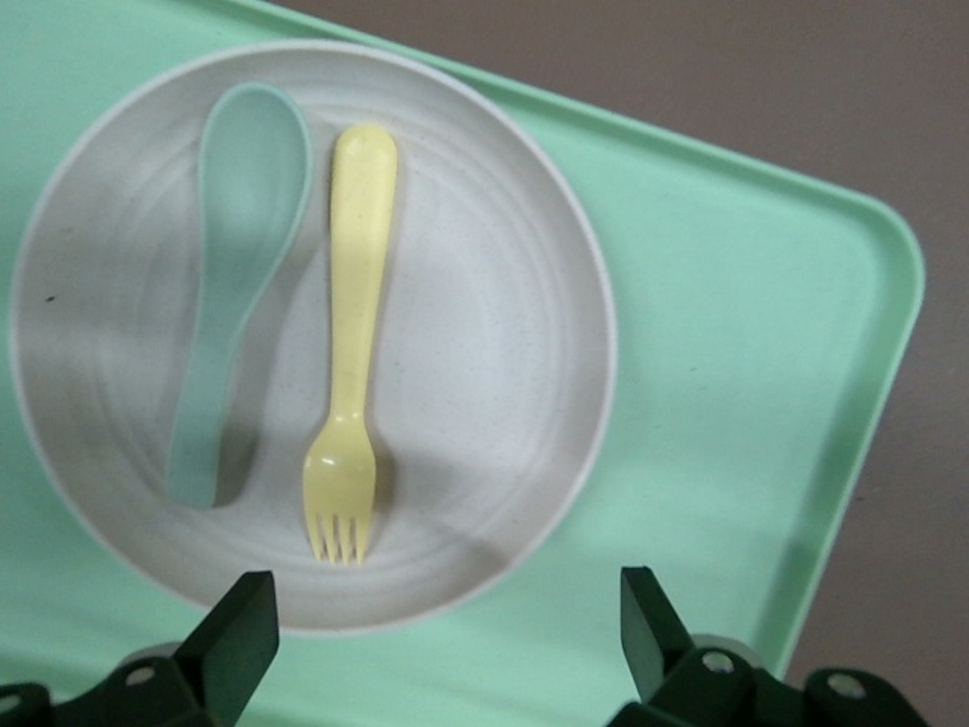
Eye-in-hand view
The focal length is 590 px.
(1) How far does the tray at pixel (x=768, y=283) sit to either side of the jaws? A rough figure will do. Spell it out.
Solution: right one hundred eighteen millimetres
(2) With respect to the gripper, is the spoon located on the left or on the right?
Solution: left
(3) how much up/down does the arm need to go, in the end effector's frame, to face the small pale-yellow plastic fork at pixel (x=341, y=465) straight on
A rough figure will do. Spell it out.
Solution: up eighteen millimetres
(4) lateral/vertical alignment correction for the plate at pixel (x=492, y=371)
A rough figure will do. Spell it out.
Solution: right thirteen millimetres, then up fifty-one millimetres
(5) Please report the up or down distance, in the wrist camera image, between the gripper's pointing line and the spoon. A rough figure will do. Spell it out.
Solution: up one hundred twenty-eight millimetres
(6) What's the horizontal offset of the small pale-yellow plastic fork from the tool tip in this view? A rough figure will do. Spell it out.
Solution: left forty-two millimetres
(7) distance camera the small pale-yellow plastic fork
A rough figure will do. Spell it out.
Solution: two hundred thirteen millimetres
